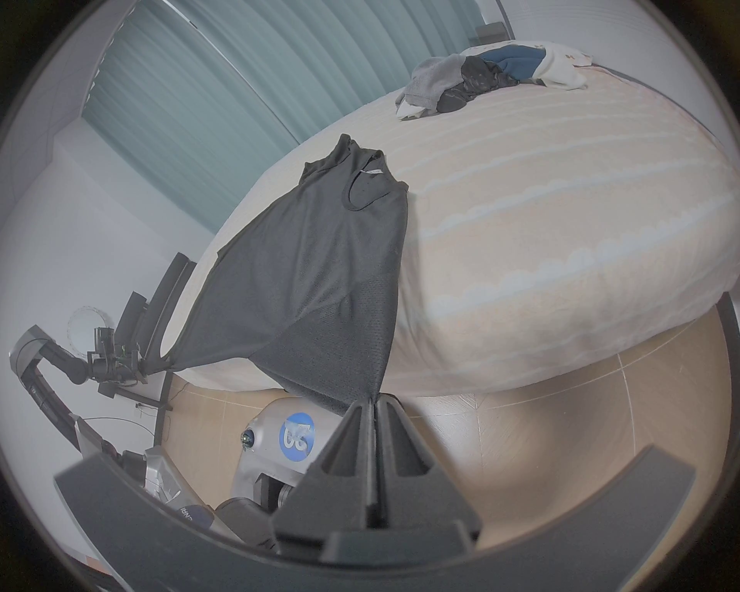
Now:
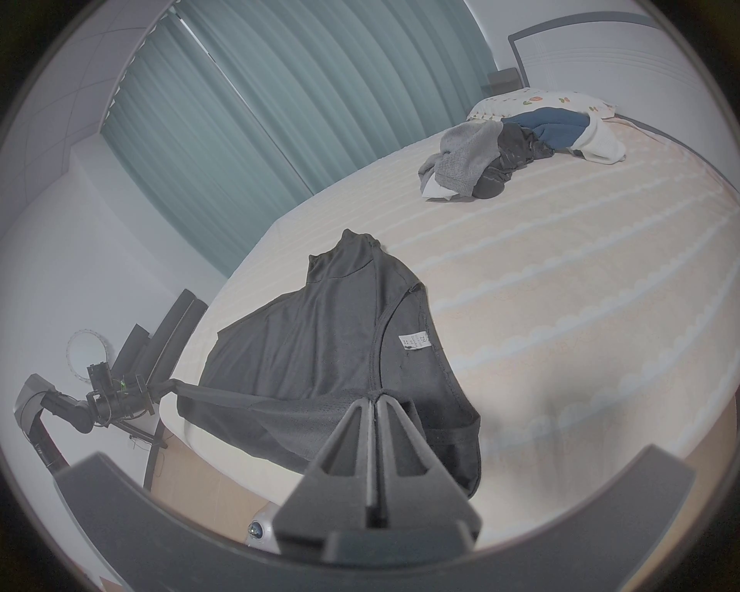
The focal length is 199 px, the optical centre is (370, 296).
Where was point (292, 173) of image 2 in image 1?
[279, 125]
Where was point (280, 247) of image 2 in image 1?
[271, 185]
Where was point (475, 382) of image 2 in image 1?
[424, 199]
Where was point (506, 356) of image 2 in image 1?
[449, 182]
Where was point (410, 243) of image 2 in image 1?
[382, 145]
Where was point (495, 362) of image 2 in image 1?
[440, 186]
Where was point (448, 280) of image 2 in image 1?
[409, 156]
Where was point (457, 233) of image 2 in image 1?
[421, 133]
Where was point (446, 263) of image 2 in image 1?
[409, 149]
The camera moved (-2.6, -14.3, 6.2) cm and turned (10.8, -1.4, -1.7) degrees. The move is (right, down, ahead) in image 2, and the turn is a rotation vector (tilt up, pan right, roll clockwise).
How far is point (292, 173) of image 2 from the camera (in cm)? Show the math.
In image 1: (279, 125)
Lens distortion: too large to triangulate
Estimated depth ≈ 138.8 cm
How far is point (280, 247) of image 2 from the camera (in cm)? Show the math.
In image 1: (271, 185)
Lens distortion: too large to triangulate
Estimated depth ≈ 77.5 cm
